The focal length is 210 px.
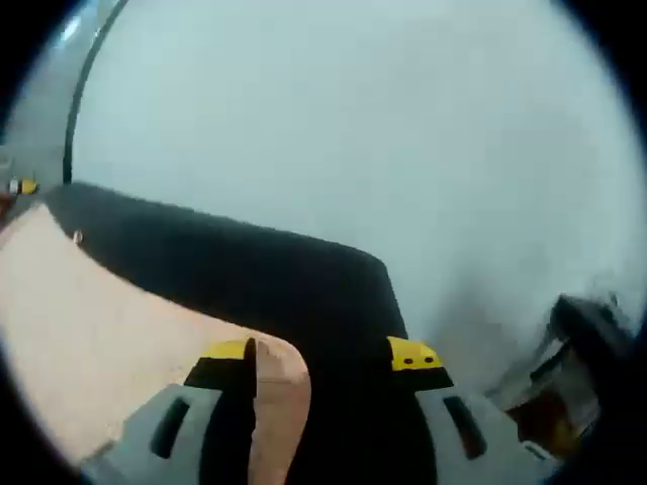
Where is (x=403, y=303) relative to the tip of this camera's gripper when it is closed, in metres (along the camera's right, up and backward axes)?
(0.154, -0.070, -0.276)

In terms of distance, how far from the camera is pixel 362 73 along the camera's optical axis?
249 millimetres

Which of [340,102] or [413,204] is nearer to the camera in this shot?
[340,102]

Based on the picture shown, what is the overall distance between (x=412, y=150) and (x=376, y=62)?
15.7 centimetres

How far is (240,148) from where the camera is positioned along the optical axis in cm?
32.1

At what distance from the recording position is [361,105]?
27.2cm

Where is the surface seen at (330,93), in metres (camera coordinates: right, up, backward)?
(0.011, 0.229, -0.270)

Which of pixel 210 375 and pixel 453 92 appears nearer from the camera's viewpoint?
pixel 210 375

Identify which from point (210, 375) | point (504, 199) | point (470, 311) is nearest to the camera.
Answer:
point (210, 375)

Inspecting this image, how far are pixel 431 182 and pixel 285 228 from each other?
25.8 centimetres

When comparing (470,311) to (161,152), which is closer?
(161,152)

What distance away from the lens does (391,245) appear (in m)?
0.357

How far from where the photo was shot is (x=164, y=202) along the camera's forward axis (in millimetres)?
382

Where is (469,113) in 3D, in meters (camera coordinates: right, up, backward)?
(0.240, 0.211, -0.241)

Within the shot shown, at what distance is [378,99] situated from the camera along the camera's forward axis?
26.4 cm

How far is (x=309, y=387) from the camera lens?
4.38 inches

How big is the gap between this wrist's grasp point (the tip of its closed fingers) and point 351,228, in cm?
24.2

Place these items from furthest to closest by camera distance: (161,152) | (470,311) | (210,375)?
(470,311)
(161,152)
(210,375)

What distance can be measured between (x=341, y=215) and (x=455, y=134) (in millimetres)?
239

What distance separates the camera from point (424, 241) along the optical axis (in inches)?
13.60

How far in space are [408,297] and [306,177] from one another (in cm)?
30.0

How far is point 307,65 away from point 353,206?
25.1 cm

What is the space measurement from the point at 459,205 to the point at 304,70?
13.38 inches

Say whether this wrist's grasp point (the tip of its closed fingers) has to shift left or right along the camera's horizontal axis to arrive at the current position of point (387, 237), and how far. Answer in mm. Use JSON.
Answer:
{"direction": "right", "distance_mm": 98}

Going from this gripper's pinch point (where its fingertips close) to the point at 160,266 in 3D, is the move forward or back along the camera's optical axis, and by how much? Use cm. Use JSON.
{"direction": "forward", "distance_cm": 8.1}

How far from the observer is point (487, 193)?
28.8cm

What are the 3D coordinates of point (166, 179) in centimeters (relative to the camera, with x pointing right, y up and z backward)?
(-34.2, 13.8, -36.0)
